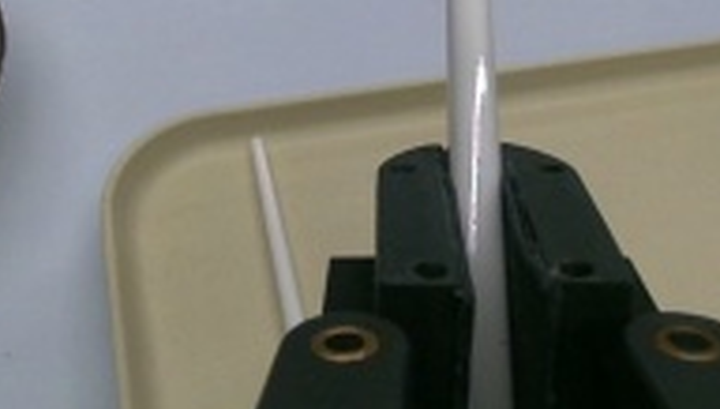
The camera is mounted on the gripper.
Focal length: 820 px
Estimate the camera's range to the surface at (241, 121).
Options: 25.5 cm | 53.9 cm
25.5 cm
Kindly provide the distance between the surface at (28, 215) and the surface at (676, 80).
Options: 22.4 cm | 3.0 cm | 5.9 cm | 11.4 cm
22.4 cm
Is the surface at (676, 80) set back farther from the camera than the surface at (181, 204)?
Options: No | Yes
Yes
